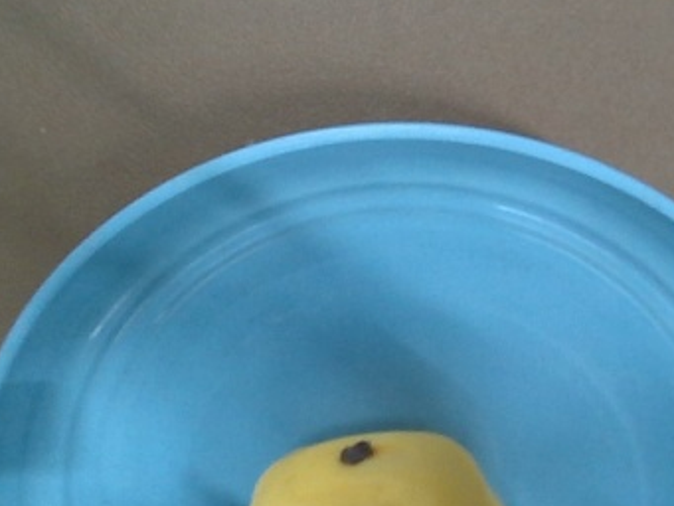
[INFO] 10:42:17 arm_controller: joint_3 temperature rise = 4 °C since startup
Guess how far the spot at pixel (60, 135) is from the lens. No need to be exact.
0.18 metres
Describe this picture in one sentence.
A rounded yellow object with a dark spot, partly cut off by the bottom edge, sits on a round blue plate on a brownish surface.
Tell me how far into the scene the spot at pixel (572, 325) sits, measured from the camera. No need to be exact.
0.17 metres
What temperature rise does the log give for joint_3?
4 °C
What's the camera depth reading for the flat blue plate at pixel (412, 265)? No need to be exact.
0.17 metres
which one is more distant the spot at pixel (194, 404) or the spot at pixel (663, 259)
the spot at pixel (194, 404)
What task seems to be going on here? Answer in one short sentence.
It looks like something is being picked up from or put down on a dish, though the photo alone doesn't make it certain.
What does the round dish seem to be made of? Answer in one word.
Plastic
